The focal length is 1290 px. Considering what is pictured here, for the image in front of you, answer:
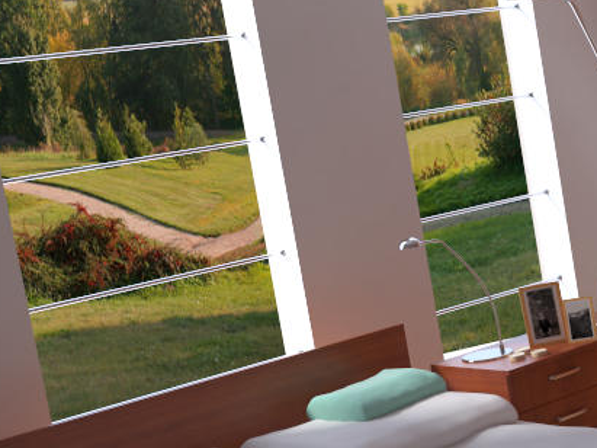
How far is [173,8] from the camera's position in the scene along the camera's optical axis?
623cm

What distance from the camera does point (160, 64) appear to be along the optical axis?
6.20m

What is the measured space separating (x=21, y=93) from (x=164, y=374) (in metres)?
1.44

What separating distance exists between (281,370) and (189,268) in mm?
2458

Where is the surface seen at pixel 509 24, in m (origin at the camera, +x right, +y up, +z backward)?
(0.80, 0.77, -4.89)

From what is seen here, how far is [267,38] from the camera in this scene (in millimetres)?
4156

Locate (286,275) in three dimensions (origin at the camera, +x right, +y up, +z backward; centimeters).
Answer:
(-4, -17, -427)

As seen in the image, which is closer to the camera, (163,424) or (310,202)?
(163,424)

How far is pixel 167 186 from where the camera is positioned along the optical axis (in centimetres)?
621

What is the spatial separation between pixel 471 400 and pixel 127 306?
9.31 ft

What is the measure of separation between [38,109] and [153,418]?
2.66 meters

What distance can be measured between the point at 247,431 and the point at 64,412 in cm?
238

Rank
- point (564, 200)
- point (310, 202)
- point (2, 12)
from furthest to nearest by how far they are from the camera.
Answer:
point (2, 12) → point (564, 200) → point (310, 202)

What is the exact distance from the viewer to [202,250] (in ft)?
20.6

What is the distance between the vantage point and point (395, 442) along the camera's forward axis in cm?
337

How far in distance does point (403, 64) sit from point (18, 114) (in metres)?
1.91

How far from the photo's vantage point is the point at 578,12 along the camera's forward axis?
177 inches

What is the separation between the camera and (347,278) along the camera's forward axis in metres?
4.28

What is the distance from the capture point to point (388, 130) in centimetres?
439

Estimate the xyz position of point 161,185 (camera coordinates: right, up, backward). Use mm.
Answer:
(-635, 180, -6199)

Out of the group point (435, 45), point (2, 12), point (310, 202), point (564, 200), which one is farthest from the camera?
point (435, 45)

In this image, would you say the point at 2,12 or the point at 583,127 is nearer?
the point at 583,127
